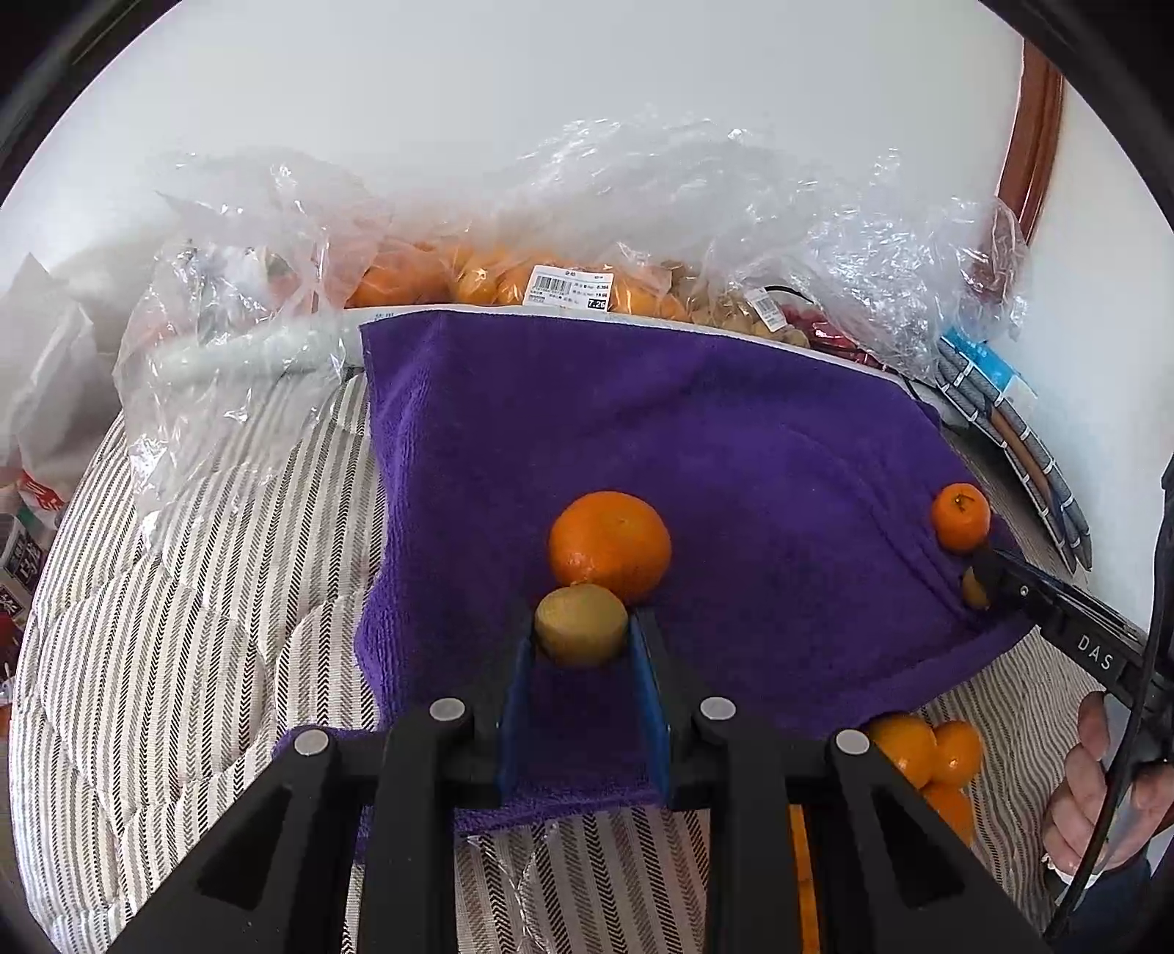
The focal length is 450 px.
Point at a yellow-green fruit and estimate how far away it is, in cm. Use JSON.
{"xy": [580, 624], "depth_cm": 10.9}
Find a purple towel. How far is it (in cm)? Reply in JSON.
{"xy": [661, 441], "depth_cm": 21.7}
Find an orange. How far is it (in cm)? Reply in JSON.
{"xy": [610, 547], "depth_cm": 13.8}
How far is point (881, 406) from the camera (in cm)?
26.9
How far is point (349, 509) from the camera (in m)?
0.168
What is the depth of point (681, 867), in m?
0.102
